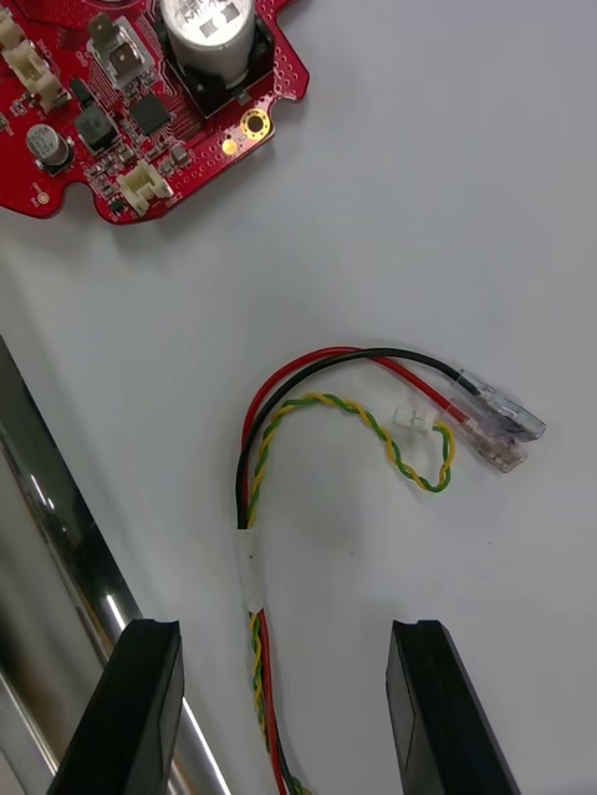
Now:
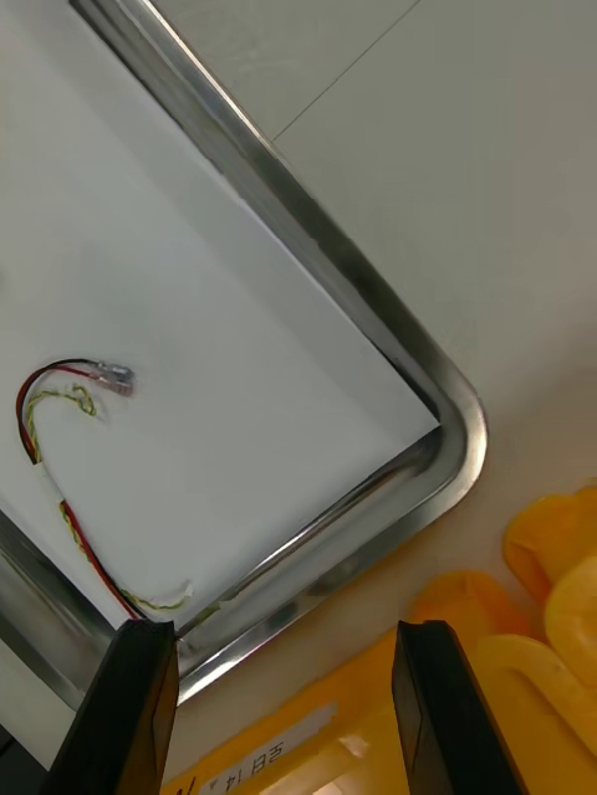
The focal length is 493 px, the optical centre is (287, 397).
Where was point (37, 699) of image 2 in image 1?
out of view
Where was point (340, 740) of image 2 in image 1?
out of view
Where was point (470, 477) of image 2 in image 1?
out of view
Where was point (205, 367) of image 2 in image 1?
out of view
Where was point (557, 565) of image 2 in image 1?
out of view
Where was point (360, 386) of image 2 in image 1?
out of view
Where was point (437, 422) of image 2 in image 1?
out of view
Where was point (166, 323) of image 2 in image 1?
out of view
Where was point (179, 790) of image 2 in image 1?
out of view
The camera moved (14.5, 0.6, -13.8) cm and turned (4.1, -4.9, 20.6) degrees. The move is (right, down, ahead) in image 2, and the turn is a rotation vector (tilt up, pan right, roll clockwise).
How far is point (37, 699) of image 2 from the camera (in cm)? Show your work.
In image 1: out of view, so can't triangulate
Depth by eye: about 29.5 cm
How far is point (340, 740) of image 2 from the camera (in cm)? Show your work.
In image 1: out of view, so can't triangulate
Depth by eye: about 20.4 cm
